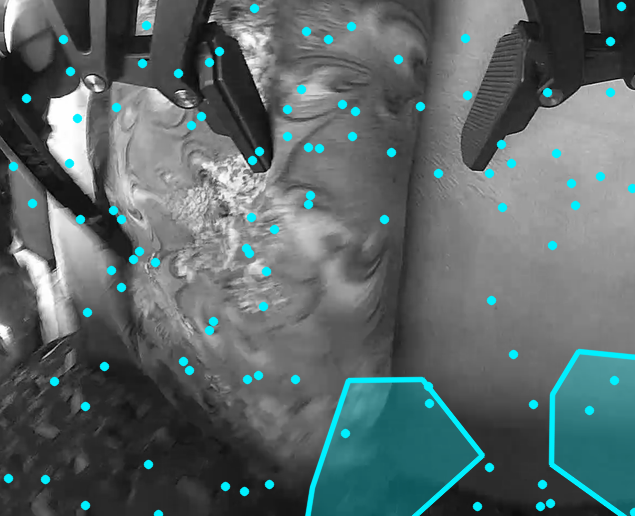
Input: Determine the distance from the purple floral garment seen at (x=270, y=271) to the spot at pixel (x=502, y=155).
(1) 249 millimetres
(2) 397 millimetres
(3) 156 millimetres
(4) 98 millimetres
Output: 4
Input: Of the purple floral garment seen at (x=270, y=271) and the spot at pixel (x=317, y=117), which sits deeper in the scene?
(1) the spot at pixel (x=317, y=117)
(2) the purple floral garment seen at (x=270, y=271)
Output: 2
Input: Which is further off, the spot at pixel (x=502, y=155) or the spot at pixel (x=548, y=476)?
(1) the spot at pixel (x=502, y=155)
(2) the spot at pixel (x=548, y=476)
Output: 2
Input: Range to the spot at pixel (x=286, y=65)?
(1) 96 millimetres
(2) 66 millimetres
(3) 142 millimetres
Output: 1
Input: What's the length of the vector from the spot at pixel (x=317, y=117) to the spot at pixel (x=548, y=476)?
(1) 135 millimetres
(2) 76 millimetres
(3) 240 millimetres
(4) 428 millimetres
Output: 3
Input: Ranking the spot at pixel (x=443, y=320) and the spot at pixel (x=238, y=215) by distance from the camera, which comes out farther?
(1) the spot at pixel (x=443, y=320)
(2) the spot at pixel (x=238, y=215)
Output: 1
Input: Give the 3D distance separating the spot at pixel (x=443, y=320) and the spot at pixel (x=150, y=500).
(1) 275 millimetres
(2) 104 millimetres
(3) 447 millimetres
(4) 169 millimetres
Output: 1
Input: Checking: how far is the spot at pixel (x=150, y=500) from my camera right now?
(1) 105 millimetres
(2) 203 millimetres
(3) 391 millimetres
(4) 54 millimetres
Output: 2
